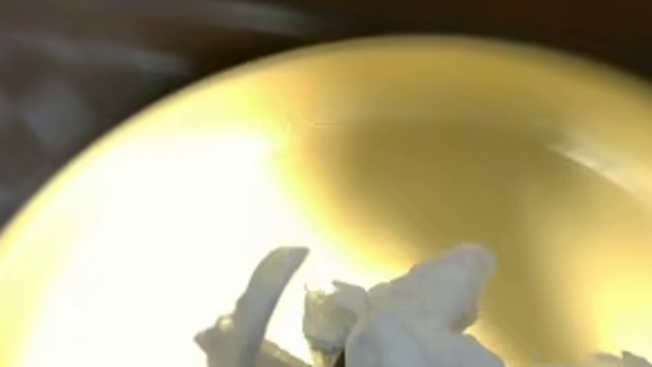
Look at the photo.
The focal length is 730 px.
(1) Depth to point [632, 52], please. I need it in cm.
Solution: 14.6
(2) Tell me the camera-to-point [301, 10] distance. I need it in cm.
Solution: 15.1
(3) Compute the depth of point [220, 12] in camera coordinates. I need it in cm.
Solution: 15.2
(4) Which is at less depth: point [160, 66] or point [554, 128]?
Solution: point [554, 128]
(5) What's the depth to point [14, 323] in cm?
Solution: 14.4
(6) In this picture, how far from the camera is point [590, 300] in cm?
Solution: 13.8
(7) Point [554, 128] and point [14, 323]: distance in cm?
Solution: 10.8
